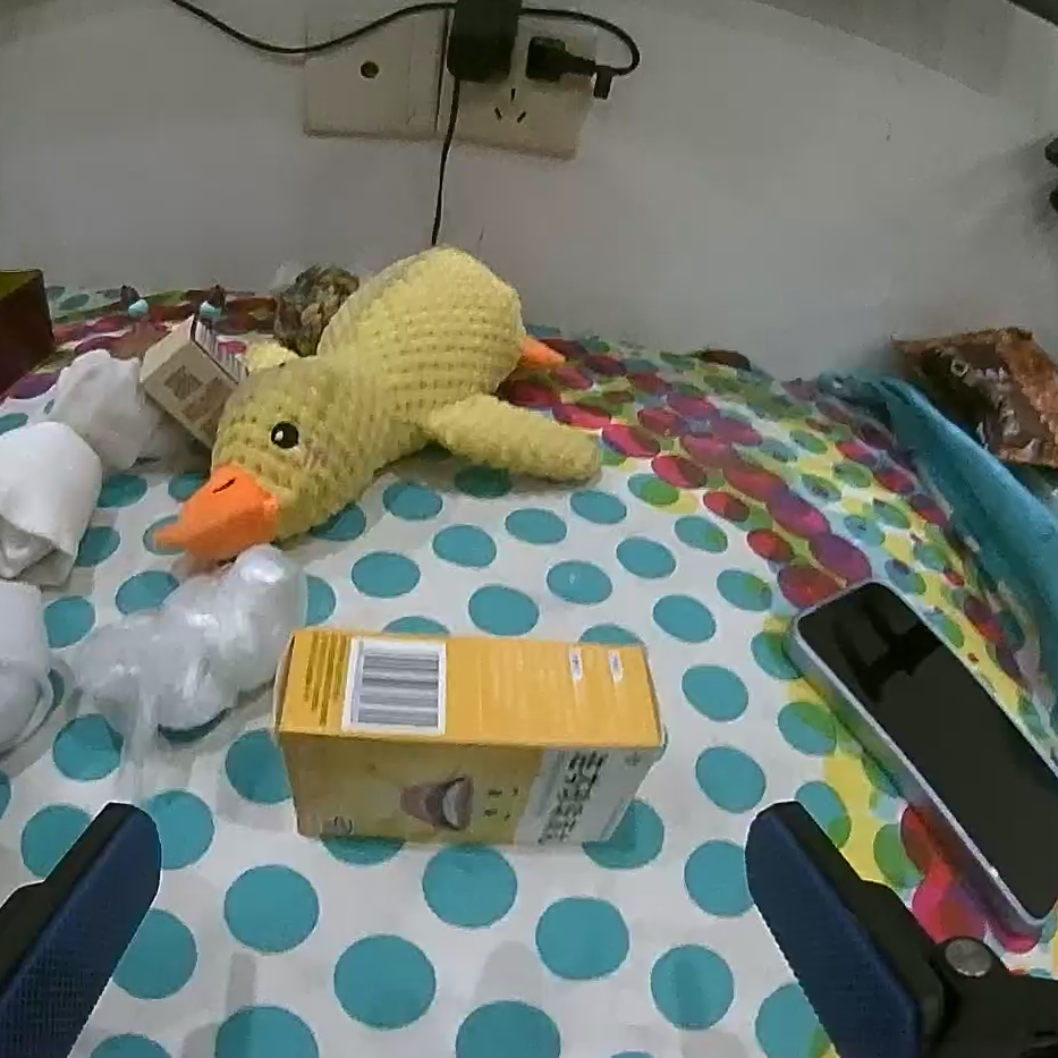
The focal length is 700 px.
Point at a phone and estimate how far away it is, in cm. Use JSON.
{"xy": [1013, 827], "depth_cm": 17.8}
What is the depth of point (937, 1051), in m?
0.050
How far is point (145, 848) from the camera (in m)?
0.100
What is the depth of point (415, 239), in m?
0.403
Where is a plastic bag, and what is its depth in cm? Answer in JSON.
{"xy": [169, 668], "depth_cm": 17.5}
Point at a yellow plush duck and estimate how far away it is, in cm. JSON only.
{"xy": [408, 366], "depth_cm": 26.3}
